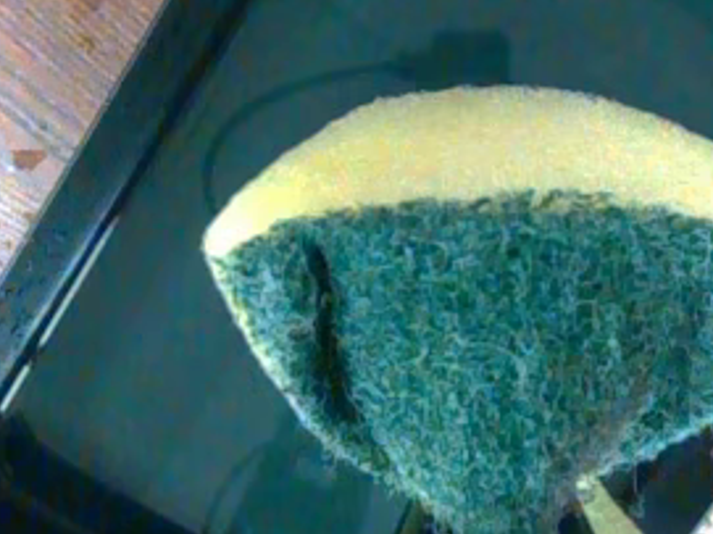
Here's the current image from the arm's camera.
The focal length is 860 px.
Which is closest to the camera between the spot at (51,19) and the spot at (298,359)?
the spot at (298,359)

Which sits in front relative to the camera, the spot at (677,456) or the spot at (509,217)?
the spot at (509,217)

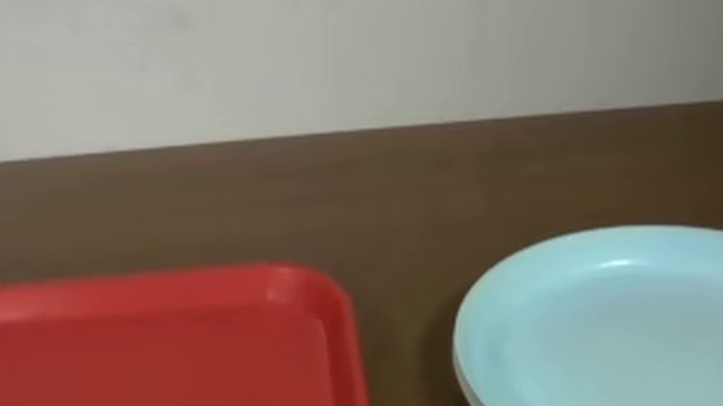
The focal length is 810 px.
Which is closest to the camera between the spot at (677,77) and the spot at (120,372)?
the spot at (120,372)

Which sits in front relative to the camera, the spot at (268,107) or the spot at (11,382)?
the spot at (11,382)

